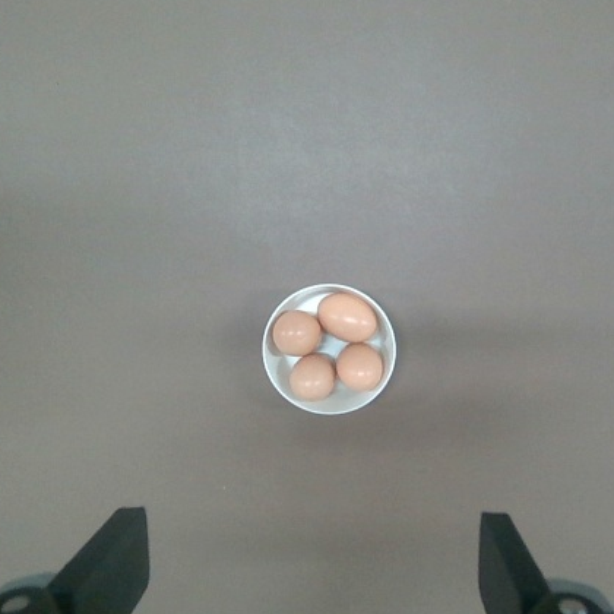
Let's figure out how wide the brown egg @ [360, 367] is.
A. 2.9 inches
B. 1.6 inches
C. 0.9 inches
B
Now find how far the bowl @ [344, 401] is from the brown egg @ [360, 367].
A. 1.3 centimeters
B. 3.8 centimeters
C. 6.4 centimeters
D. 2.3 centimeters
B
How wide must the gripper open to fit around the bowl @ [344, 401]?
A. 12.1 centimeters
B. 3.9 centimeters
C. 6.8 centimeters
A
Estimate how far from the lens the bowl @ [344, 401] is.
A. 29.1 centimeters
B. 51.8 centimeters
B
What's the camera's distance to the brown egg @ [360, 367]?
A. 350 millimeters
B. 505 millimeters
B
